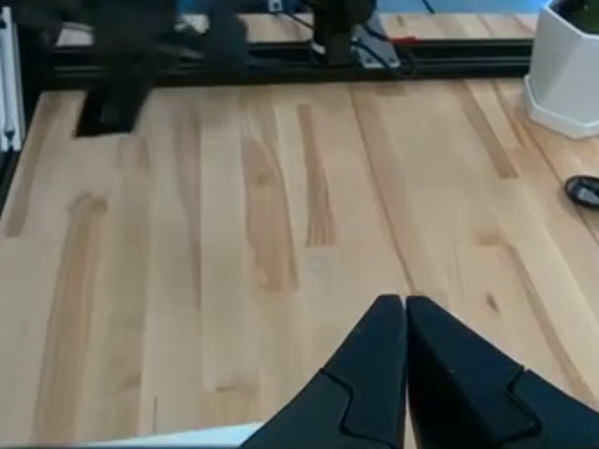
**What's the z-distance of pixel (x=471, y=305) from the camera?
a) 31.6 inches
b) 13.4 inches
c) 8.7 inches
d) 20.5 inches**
d)

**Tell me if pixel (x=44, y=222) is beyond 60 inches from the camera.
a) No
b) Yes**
a)

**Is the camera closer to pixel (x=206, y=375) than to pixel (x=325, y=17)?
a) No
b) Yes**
b)

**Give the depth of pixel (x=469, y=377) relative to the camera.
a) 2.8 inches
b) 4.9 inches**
a)

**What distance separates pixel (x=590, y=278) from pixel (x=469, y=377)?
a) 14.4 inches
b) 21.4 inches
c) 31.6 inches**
b)

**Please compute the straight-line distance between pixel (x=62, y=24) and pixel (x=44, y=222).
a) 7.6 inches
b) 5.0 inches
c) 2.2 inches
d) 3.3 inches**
a)

